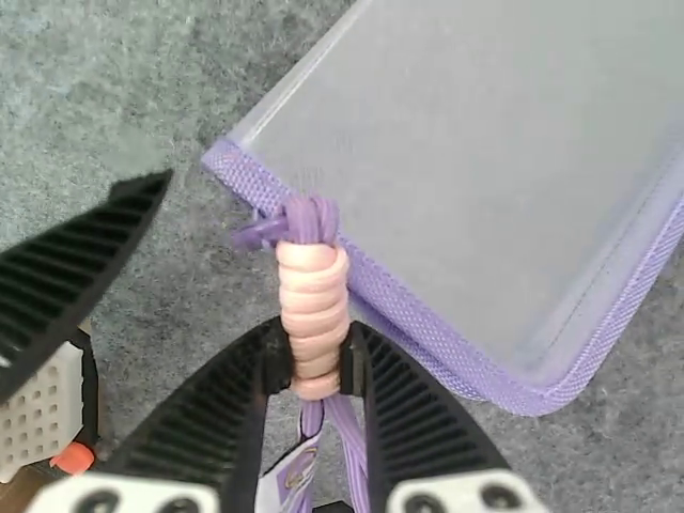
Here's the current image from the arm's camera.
Q: Which is farther out, point [78, 66] or point [215, 413]?
A: point [78, 66]
Q: Camera-to-pouch located at [482, 182] range? Round it.
A: 9 inches
Q: Depth of point [363, 61] from the viewer? Round it.
A: 8 inches
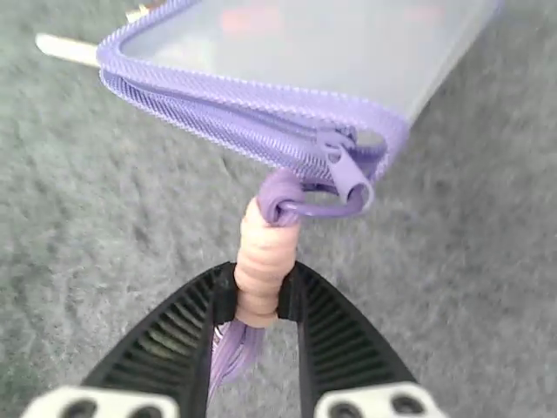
Q: Which is farther out, point [68, 63] or point [450, 405]?
A: point [68, 63]
Q: Camera-to-point [465, 93] range? Round it.
A: 10 inches
Q: Depth of point [426, 330] from the viewer? Round it.
A: 9 inches
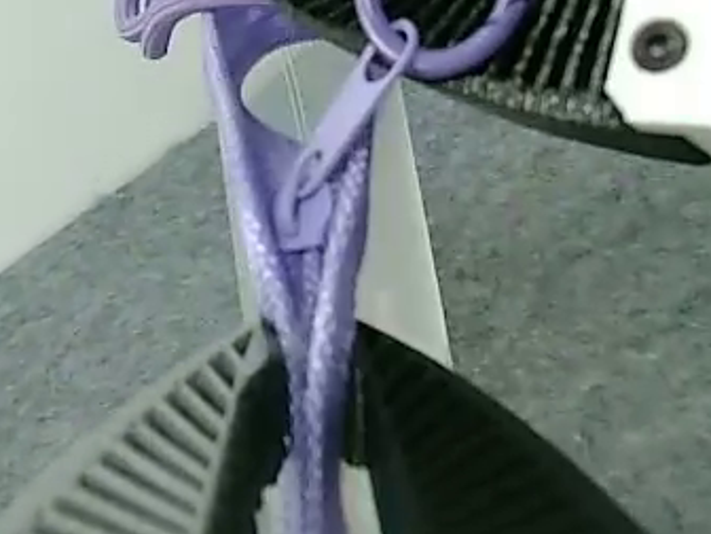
Q: Which is farther out, point [339, 310] or point [487, 316]?
A: point [487, 316]
Q: Camera-to-point [333, 446] range? Round it.
A: 5 inches
Q: Depth of point [58, 174] from the viewer? Round it.
A: 19 inches
